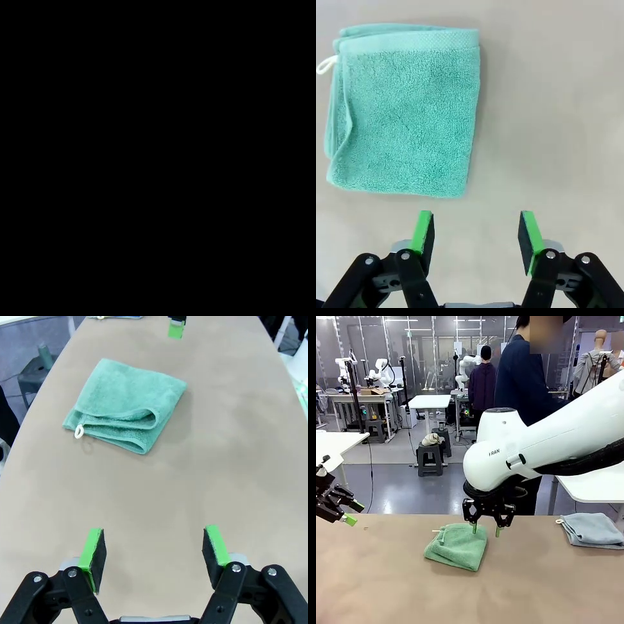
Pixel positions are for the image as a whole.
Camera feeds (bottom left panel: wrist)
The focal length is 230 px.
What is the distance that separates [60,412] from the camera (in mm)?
421

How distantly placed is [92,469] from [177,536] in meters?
0.17

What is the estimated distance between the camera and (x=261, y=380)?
48.5cm

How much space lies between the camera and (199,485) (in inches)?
13.99

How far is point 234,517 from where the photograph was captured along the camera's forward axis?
1.091 ft

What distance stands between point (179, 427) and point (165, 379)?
0.11 m

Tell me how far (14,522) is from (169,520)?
24.5cm

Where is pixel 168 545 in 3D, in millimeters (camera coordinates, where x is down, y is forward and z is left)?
(104, 311, -20)

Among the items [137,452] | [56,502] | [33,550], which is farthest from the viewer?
[137,452]

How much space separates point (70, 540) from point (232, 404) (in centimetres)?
38.5

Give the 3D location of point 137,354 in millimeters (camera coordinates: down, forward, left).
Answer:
(-274, 508, 39)

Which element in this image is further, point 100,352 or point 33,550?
point 100,352

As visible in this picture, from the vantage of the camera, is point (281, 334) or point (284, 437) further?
point (281, 334)

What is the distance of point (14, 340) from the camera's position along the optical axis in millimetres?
2122

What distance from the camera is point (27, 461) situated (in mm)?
368

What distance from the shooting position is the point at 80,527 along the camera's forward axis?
0.32m

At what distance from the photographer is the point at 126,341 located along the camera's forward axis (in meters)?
0.54
